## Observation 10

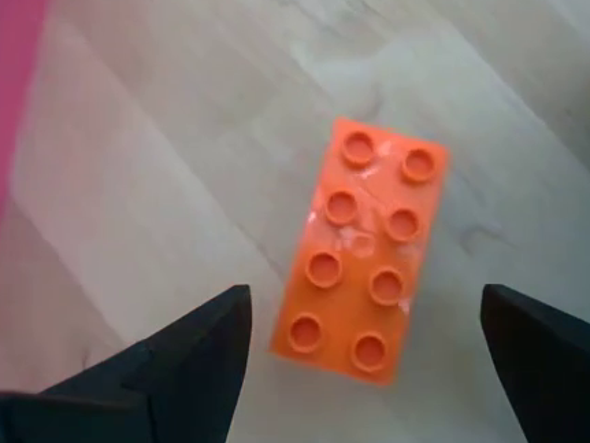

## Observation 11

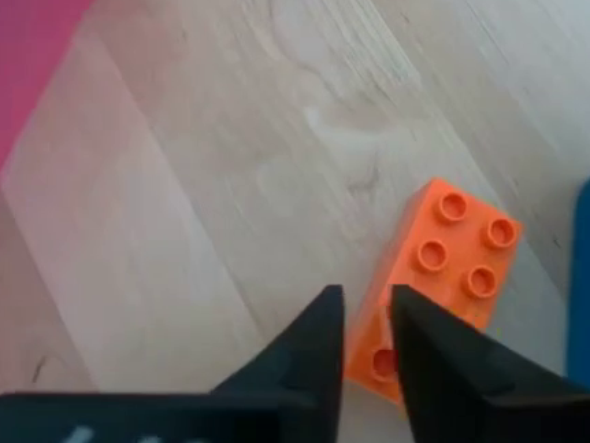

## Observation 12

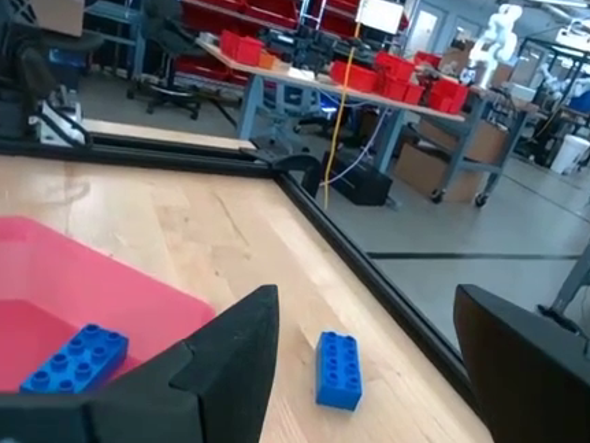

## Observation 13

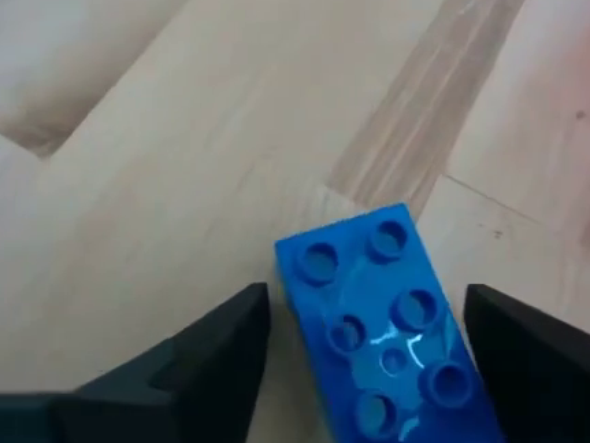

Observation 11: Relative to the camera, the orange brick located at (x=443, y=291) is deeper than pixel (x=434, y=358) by 4.7 cm.
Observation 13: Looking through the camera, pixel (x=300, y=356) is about 10.1 cm away.
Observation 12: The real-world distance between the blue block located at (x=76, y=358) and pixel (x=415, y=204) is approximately 343.3 cm.
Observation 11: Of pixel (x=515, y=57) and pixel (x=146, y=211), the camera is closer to pixel (x=146, y=211).
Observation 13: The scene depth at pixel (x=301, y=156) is 11.4 cm.
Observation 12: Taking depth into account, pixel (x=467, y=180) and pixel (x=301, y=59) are 192.7 cm apart.
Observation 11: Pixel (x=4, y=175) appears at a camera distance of 13.7 cm.
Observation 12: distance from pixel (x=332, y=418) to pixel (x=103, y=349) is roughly 16.8 cm
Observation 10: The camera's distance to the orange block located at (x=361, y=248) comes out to 11.0 cm.
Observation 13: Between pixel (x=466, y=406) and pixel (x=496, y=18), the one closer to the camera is pixel (x=466, y=406).
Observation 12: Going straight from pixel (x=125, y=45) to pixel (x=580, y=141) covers 492.7 cm.
